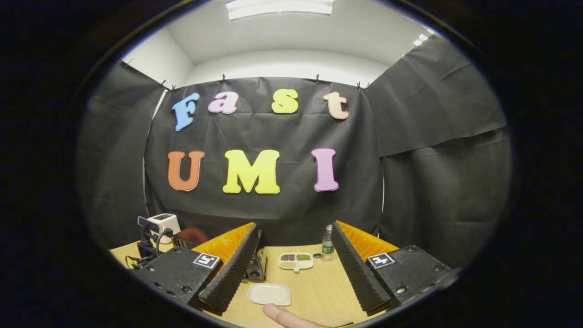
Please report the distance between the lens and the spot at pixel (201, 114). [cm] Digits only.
90.1
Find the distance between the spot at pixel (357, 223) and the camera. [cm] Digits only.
84.7
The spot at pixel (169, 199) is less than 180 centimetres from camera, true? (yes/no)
Yes.
